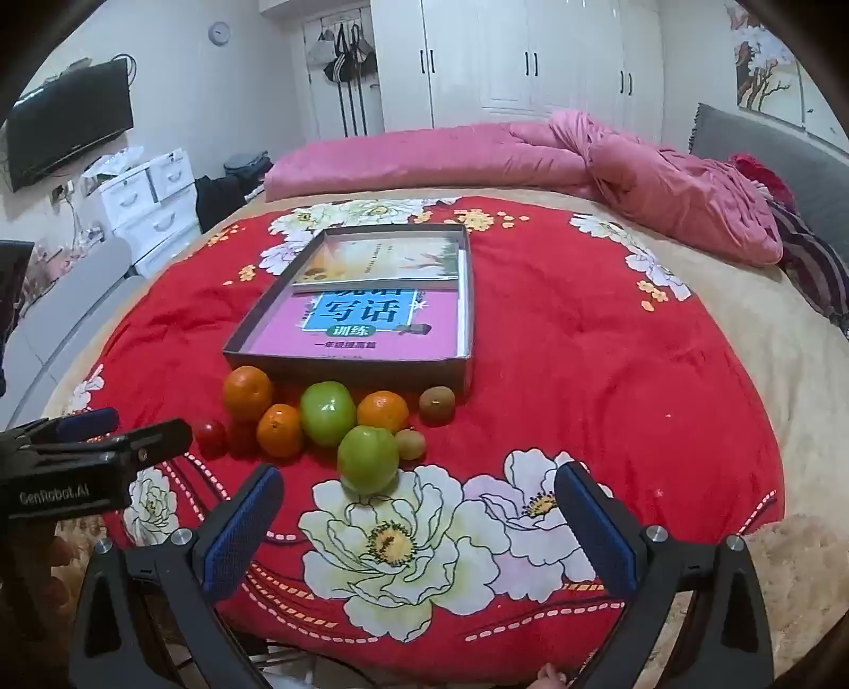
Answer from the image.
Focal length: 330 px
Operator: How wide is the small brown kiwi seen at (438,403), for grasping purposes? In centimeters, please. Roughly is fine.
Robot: roughly 3 cm
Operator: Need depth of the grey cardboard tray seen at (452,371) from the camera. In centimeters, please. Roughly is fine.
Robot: The camera is 24 cm from the grey cardboard tray seen at (452,371).
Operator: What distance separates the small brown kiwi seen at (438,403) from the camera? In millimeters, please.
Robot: About 235 mm.
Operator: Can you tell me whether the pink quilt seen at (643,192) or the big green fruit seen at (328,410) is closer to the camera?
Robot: The big green fruit is the nearer one.
